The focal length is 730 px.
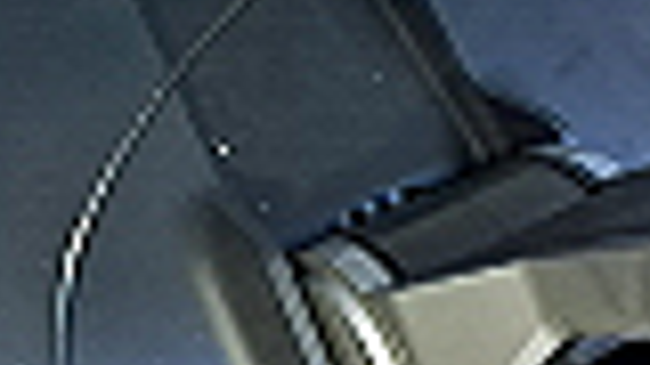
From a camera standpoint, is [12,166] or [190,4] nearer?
[12,166]

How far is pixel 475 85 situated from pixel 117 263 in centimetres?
26.8

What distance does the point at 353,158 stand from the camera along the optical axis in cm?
48.6

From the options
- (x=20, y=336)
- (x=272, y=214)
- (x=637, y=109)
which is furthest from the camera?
(x=637, y=109)

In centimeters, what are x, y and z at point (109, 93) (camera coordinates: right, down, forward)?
(-12.6, -5.2, 41.9)

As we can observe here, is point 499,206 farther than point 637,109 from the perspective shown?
No

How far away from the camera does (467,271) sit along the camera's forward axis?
11.41 inches

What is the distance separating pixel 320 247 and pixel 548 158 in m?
0.14

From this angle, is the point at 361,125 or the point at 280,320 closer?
the point at 280,320

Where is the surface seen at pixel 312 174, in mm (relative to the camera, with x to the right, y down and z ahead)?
(-9, -5, 472)

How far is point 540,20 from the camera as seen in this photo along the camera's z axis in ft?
1.79

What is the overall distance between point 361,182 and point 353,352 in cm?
15.2

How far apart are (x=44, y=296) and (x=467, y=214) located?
0.22 meters

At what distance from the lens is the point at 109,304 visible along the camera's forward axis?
38.0cm

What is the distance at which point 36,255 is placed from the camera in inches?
14.79

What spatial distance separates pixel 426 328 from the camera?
12.44 inches

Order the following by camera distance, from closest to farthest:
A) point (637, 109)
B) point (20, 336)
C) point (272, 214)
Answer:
point (20, 336) → point (272, 214) → point (637, 109)

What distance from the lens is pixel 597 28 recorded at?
22.00 inches

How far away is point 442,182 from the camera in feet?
1.64

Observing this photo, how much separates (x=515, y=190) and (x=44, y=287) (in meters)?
0.25

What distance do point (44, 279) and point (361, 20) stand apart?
28.9 cm

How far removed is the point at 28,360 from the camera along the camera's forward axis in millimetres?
358

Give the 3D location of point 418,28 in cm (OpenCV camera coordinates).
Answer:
(6.4, -10.7, 52.8)
